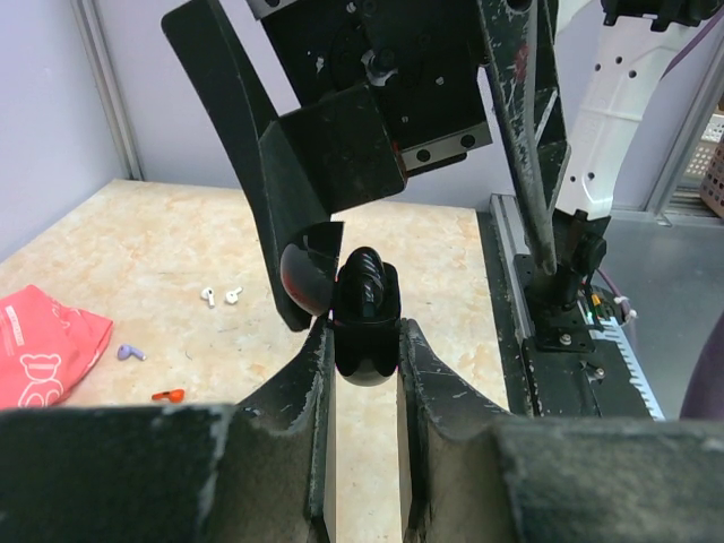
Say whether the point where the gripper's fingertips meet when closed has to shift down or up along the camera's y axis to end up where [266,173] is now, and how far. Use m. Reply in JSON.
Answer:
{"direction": "up", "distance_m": 0.053}

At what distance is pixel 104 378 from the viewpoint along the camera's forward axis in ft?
1.557

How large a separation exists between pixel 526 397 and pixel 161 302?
466 mm

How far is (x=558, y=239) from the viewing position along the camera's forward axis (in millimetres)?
514

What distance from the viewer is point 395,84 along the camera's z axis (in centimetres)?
18.1

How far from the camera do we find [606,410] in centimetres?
45.7

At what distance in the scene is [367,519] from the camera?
0.368 meters

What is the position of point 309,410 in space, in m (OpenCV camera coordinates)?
(-0.011, 0.025, 0.080)

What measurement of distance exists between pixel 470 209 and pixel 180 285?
1.668ft

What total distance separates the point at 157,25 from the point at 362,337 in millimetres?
837

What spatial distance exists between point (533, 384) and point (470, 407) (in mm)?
455

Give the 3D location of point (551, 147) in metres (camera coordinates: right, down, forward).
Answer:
(0.071, -0.048, 0.169)

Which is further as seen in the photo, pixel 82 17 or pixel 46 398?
pixel 82 17

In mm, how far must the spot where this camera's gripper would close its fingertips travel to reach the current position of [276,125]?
87

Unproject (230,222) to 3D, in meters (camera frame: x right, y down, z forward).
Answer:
(-0.232, -0.084, 0.746)

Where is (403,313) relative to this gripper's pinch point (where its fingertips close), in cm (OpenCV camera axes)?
(4.5, 3.5, 42.6)

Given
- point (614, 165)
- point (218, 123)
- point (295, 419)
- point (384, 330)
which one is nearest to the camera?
point (295, 419)

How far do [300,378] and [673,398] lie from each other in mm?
534

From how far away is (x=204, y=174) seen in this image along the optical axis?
35.44 inches

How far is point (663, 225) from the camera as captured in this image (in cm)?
78.7

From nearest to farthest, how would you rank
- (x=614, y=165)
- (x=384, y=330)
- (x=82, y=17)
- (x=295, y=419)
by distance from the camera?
(x=295, y=419), (x=384, y=330), (x=614, y=165), (x=82, y=17)

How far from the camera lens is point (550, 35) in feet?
0.495

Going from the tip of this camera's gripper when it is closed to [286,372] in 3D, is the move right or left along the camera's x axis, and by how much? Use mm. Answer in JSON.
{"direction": "left", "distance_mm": 19}

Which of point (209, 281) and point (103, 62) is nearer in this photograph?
point (209, 281)

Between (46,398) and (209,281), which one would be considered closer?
(46,398)

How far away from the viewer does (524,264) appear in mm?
662

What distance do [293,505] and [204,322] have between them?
522 mm
